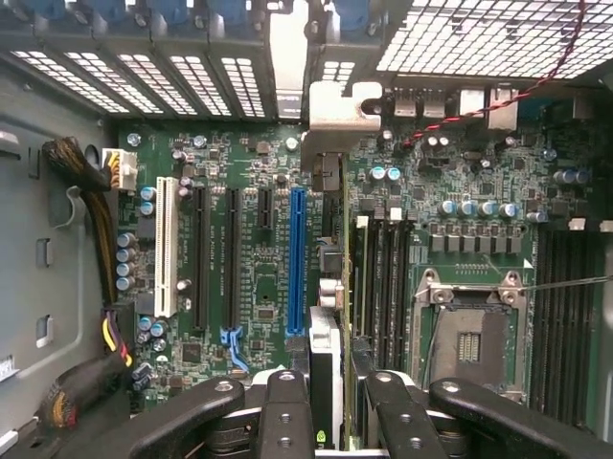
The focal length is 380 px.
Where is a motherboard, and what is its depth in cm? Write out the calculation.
Position in the image: (233, 241)
Edges: (117, 266), (536, 263)
Apparent size = √((536 − 117)² + (266 − 263)²) = 419 px
Actual size ≈ 27.2 cm
Distance = focal length × actual size ÷ apparent size = 380 × 27.2 ÷ 419 = 24.7 cm
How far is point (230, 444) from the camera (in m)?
0.093
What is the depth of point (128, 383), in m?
0.231
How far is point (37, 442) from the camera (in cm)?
16.5
